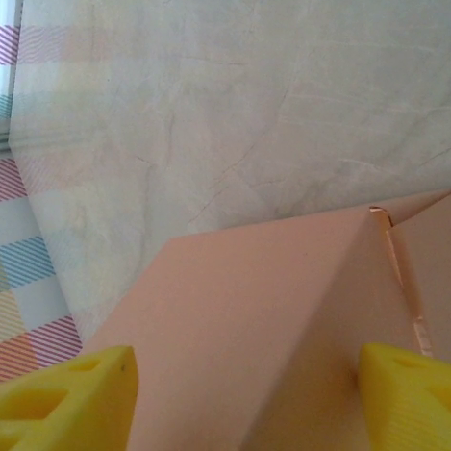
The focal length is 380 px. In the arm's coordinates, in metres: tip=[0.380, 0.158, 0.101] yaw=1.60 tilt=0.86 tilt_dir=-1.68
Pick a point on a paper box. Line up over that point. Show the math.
Paper box: at (247, 321)
Where the gripper would land: (245, 364)
Gap right in the image ≈ -0.012 m
Gap up in the image ≈ 0.000 m
Image right, in the arm's axes = (cos(yaw), sin(yaw)) = (cos(1.60), sin(1.60)) = (-0.029, 1.000)
Image up, in the arm's axes = (-sin(yaw), cos(yaw)) = (-1.000, -0.029)
Move = gap right * image right + gap up * image up = -0.012 * (-0.029, 1.000) + 0.000 * (-1.000, -0.029) = (0.000, -0.012) m
Goal = tip + move = (0.380, 0.158) + (0.000, -0.012) = (0.380, 0.146) m
Length of the move = sqrt(0.000^2 + (-0.012)^2) = 0.012 m
Lined up before moving (within 0.02 m)? 0.012 < 0.02, so yes
